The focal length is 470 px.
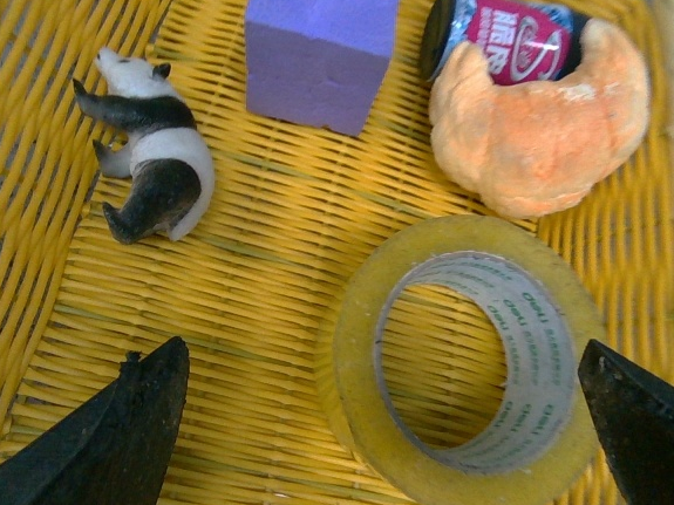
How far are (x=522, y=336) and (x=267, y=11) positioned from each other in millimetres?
166

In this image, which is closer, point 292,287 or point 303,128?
point 292,287

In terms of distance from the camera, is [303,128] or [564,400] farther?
[303,128]

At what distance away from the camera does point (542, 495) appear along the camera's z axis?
0.510 ft

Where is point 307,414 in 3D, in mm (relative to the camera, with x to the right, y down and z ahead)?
(-12, 69, 196)

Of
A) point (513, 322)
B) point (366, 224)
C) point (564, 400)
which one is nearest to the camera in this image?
point (564, 400)

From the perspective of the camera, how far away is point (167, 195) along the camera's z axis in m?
0.168

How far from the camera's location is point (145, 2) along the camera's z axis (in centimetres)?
22.3

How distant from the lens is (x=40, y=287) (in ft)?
0.576

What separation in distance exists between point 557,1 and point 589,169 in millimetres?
110

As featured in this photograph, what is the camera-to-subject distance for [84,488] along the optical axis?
0.065 metres

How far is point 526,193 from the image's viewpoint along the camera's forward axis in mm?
209

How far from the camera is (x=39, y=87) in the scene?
17.3 centimetres

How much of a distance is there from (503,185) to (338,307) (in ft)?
0.318

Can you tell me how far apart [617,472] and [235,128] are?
199 mm

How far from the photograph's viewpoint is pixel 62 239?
18.6 cm

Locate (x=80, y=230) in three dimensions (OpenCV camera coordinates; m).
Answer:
(-0.107, -0.009, 0.194)

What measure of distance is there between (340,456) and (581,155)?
0.165 metres

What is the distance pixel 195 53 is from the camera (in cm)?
23.2

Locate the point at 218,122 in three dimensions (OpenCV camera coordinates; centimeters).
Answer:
(-5.6, -6.1, 22.3)

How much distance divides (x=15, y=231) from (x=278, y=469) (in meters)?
0.133

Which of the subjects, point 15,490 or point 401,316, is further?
point 401,316

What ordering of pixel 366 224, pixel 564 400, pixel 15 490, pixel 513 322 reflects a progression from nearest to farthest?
pixel 15 490
pixel 564 400
pixel 513 322
pixel 366 224
